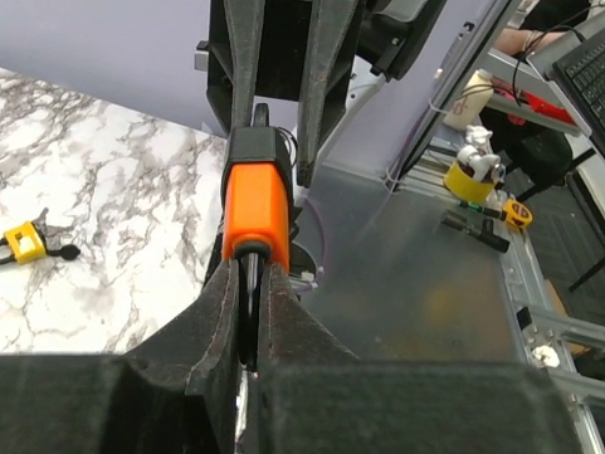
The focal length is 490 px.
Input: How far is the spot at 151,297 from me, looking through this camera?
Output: 639 millimetres.
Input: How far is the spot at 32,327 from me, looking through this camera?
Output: 558 millimetres.
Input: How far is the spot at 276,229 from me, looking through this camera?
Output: 139 millimetres.
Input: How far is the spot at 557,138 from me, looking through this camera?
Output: 1686 millimetres.
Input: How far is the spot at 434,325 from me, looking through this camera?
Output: 776 millimetres.
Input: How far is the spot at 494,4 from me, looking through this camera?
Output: 715 millimetres.
